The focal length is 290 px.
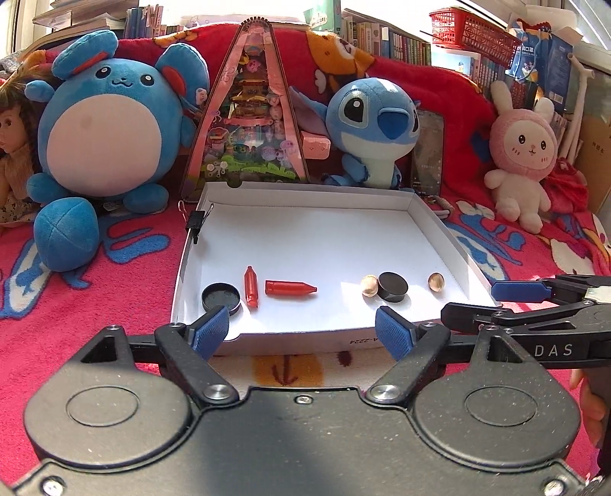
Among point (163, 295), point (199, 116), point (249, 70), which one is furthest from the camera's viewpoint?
point (199, 116)

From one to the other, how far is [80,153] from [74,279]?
0.459 feet

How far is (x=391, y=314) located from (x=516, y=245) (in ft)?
1.410

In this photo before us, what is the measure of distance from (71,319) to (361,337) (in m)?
0.253

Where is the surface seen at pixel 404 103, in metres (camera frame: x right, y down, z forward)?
(0.140, -0.189, 0.343)

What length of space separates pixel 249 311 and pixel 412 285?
17.4cm

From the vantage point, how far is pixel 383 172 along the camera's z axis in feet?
1.321

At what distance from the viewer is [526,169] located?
0.439m

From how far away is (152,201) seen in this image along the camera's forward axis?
327 mm

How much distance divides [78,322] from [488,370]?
28.0cm

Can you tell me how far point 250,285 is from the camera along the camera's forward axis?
0.813 ft

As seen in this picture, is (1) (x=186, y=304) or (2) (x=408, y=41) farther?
(2) (x=408, y=41)

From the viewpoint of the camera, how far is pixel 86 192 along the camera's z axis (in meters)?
0.273

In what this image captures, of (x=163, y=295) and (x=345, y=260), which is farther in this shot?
(x=345, y=260)

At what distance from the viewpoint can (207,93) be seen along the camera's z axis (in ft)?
1.027

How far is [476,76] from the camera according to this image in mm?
449

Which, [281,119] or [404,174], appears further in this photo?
[404,174]

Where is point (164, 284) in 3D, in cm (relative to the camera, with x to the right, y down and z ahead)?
(-13.0, 4.2, 24.3)

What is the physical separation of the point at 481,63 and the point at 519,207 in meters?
0.324

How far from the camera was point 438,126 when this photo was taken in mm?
470

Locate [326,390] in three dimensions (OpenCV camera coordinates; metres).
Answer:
(0.006, 0.036, 0.061)

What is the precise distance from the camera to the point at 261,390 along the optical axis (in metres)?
0.060

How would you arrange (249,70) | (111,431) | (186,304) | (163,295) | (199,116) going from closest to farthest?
(111,431)
(186,304)
(163,295)
(249,70)
(199,116)
